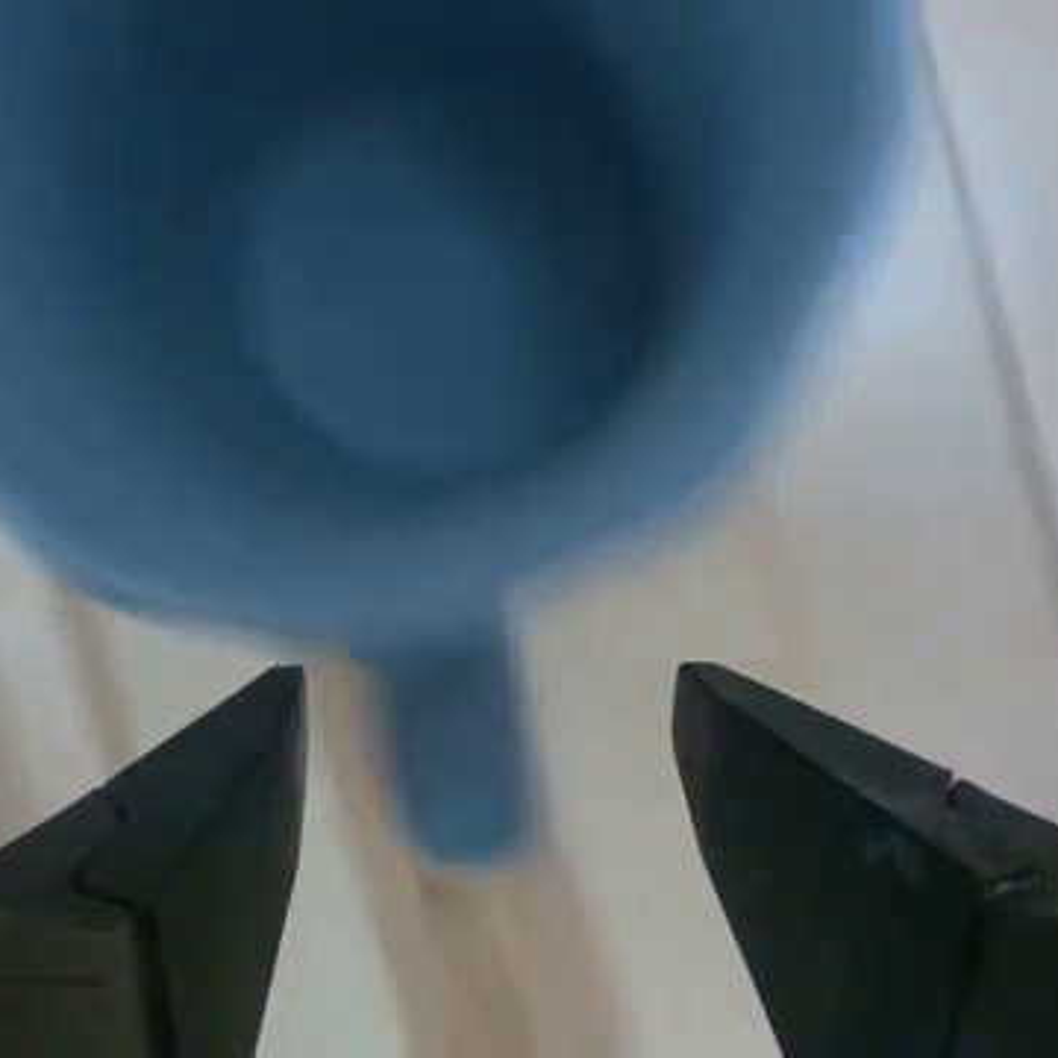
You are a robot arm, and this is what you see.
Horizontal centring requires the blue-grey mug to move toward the right.
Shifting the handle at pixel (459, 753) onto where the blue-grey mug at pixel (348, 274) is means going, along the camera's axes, 2 cm to the left, 8 cm up and 1 cm back.
